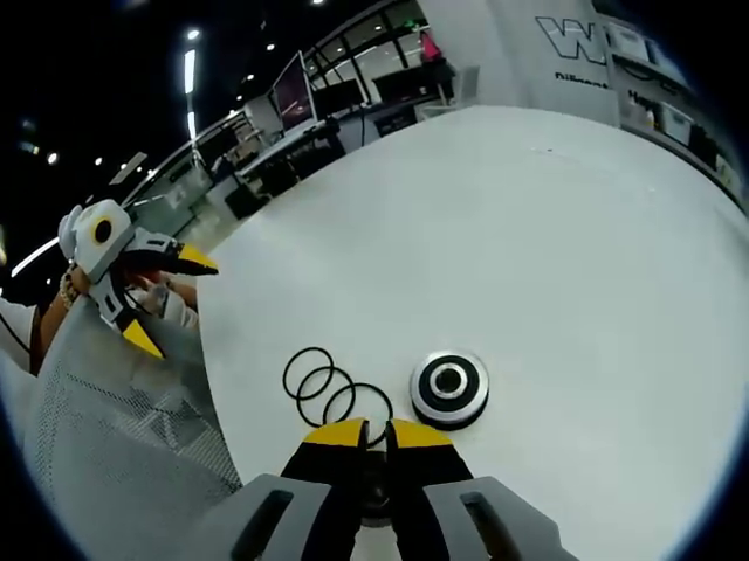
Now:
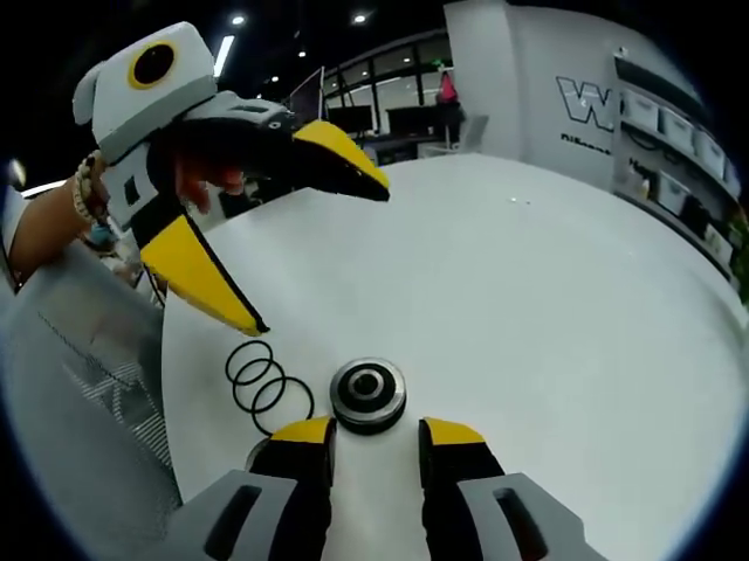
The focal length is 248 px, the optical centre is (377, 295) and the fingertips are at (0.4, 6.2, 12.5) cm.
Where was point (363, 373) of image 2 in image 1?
[443, 368]
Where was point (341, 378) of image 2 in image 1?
[420, 377]
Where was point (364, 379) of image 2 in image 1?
[446, 375]
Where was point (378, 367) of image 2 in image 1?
[458, 359]
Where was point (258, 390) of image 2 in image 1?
[326, 403]
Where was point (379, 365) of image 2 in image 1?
[458, 356]
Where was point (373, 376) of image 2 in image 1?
[455, 371]
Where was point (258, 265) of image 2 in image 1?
[288, 265]
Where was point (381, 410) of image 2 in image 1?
[468, 407]
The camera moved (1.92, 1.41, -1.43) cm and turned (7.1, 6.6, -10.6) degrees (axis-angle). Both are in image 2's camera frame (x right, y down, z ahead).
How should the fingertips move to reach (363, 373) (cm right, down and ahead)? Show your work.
In image 1: (443, 368)
Lens distortion: small
With the camera's turn undone = (443, 368) rotated by (-7.1, -6.6, 10.6) degrees = (398, 410)
Parallax in y = 410 - 373 = 37 px
Pixels from centre = 410 - 295 = 115 px
Depth = (focal length · move down - pixels from centre · move ahead) / parallax = (248 · 1.41 - 115 · (-1.43)) / 37 = (349.68 - (-164.45)) / 37 = 514.13 / 37 = 13.9 cm
Right of the camera = (x - centre x) · depth / focal length = (363 - 377) · 13.9 / 248 = -0.8 cm
Down from the camera = (y - centre y) · depth / focal length = (373 - 295) · 13.9 / 248 = 4.4 cm
Offset = (right, down, depth) - fingertips = (-0.8, 4.4, 13.9) - (0.4, 6.2, 12.5) = (-1.2, -1.8, 1.4) cm
Would the fingertips close on that exact spot? maybe
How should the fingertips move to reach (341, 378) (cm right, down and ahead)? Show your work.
In image 1: (420, 377)
Lens distortion: small
With the camera's turn undone = (420, 377) rotated by (-7.1, -6.6, 10.6) degrees = (373, 416)
Parallax in y = 416 - 378 = 38 px
Pixels from centre = 416 - 295 = 121 px
Depth = (focal length · move down - pixels from centre · move ahead) / parallax = (248 · 1.41 - 121 · (-1.43)) / 38 = (349.68 - (-173.03)) / 38 = 522.71 / 38 = 13.8 cm
Right of the camera ≈ -2.1 cm
Down from the camera ≈ 4.8 cm
Offset = (right, down, depth) - fingertips = (-2.1, 4.8, 13.8) - (0.4, 6.2, 12.5) = (-2.5, -1.4, 1.3) cm
Would the fingertips close on that exact spot? maybe
